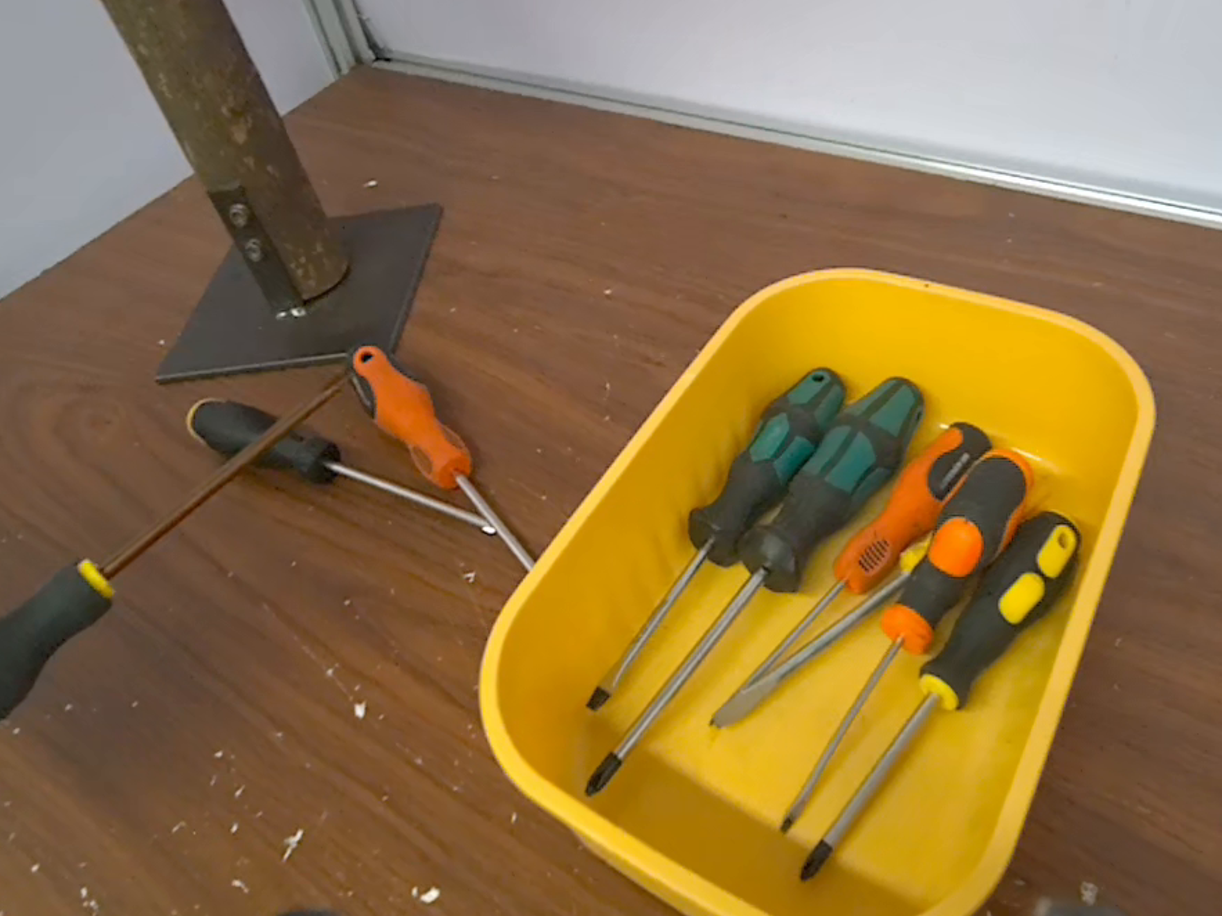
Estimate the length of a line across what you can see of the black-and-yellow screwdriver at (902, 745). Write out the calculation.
Real size ≈ 15.5 cm
Edge pixels: (804, 878), (1069, 521)
Size in pixels = sqrt((1069 - 804)^2 + (878 - 521)^2) = 445 px
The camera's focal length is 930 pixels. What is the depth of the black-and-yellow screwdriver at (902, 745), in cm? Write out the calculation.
Depth = focal length * real size / size in pixels = 930 * 15.5 / 445 = 32.4 cm
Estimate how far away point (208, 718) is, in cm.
39.2
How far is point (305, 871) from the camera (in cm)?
33.7
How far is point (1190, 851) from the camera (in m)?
0.290
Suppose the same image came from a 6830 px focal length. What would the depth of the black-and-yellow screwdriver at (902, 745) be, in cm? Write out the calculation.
Depth = focal length * real size / size in pixels = 6830 * 15.5 / 445 = 237.9 cm
